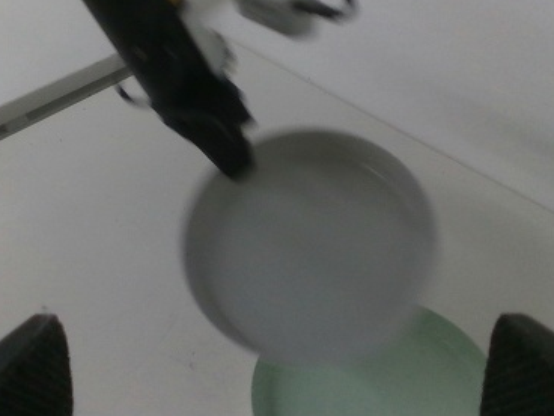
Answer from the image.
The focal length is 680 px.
From the viewpoint of this shot, is the surface at (258, 293) under 200 mm away?
Answer: No
Estimate the distance between the camera and the lifted pale grey-blue bowl at (312, 246).
Answer: 439 mm
What's the 3D distance the mint green bowl at (395, 397) to the lifted pale grey-blue bowl at (312, 246)?
Answer: 158 mm
What's the camera depth reading for the mint green bowl at (395, 397)?
Answer: 523 mm
What's the depth of the surface at (520, 94) in this frame?
Answer: 606 mm
Quick one: depth of the surface at (261, 196)?
Answer: 448 mm
